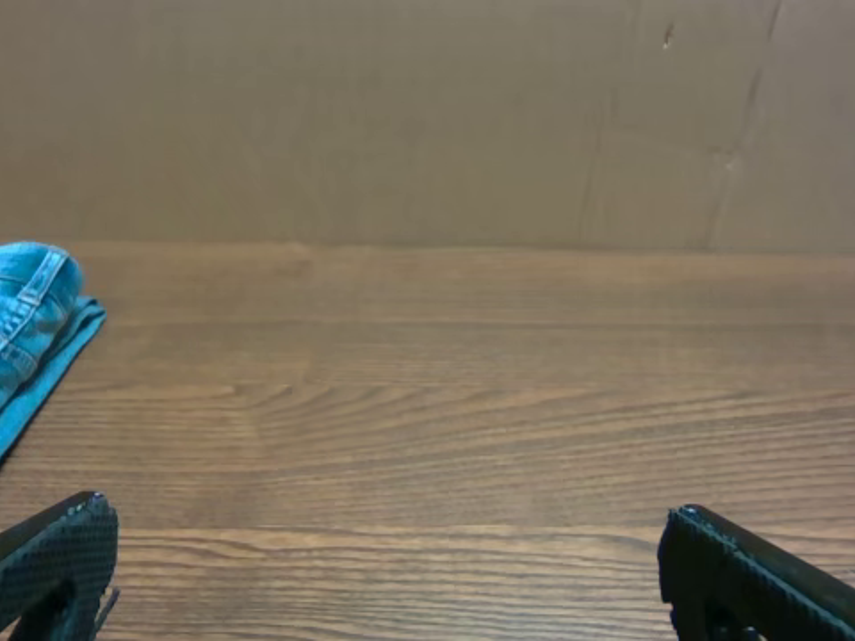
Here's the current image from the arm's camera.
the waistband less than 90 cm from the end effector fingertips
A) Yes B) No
A)
